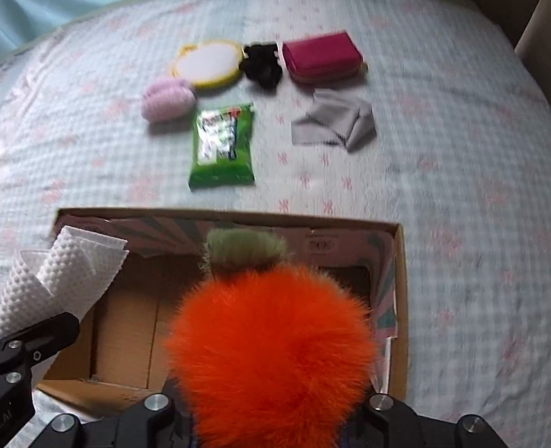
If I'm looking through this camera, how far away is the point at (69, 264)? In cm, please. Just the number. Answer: 13.3
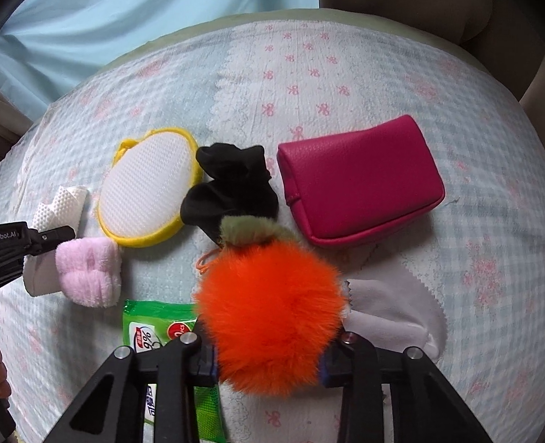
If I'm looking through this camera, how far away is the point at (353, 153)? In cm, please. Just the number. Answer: 11.2
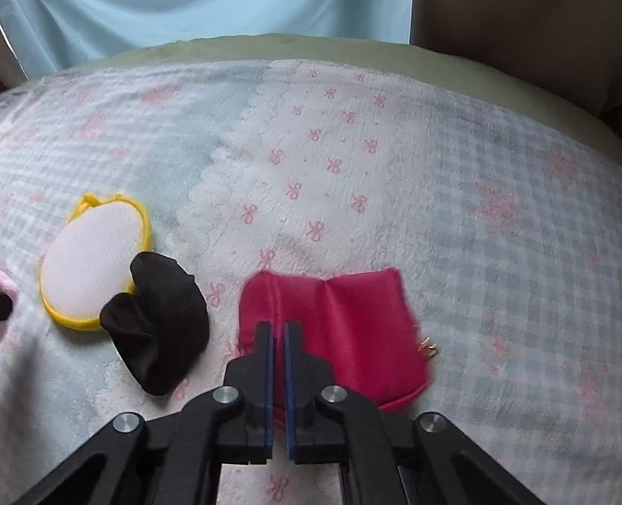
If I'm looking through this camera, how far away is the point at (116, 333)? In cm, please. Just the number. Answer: 14.3
